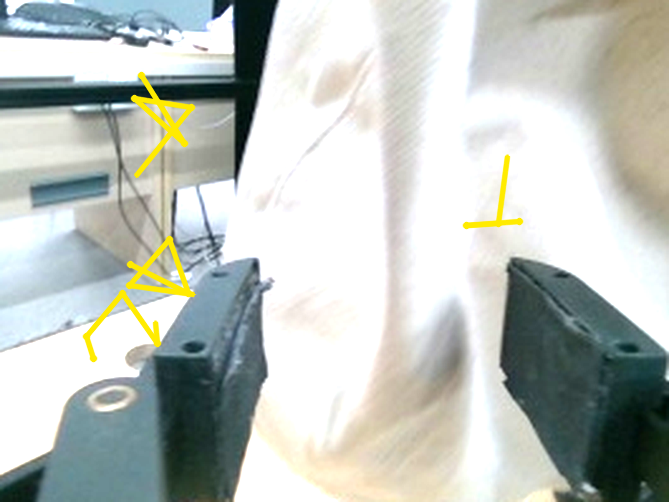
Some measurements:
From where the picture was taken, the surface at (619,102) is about 142 millimeters away.
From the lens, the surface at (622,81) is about 141 millimeters away.
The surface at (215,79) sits 1437 millimeters from the camera.
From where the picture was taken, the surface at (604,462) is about 74 millimeters away.
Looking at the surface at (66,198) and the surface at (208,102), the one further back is the surface at (208,102).
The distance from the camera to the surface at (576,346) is 78 millimeters.
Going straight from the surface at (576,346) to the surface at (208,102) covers 1708 millimeters.
